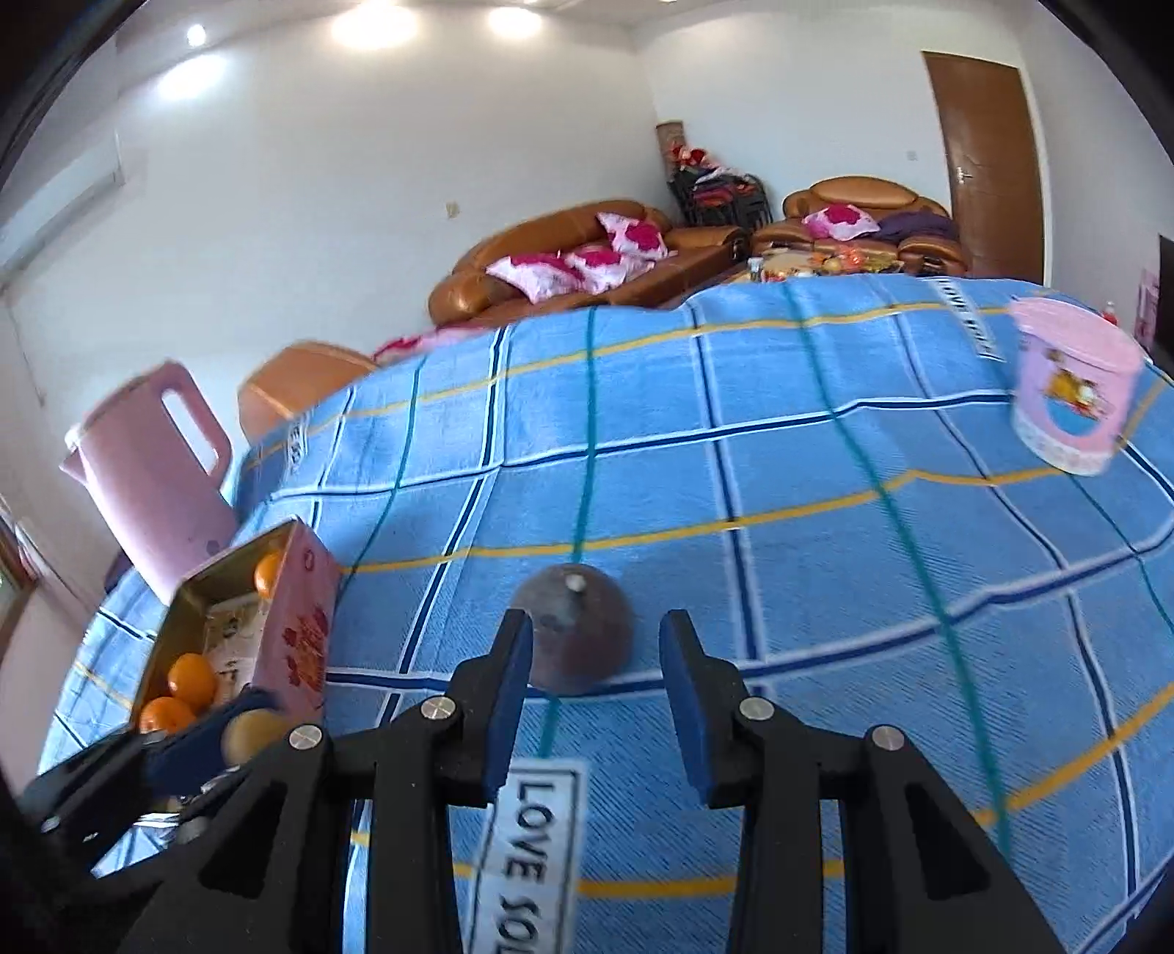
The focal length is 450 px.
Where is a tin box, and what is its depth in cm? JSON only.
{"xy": [294, 639], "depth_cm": 18.7}
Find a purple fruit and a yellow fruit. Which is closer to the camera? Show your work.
Purple fruit: pixel (573, 632), depth ≈ 14.4 cm
Yellow fruit: pixel (250, 734), depth ≈ 8.2 cm
Comparison: 8.2 < 14.4
Closer to the camera: yellow fruit
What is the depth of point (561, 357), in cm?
31.8
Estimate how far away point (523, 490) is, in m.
0.274
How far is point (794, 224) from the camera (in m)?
2.549
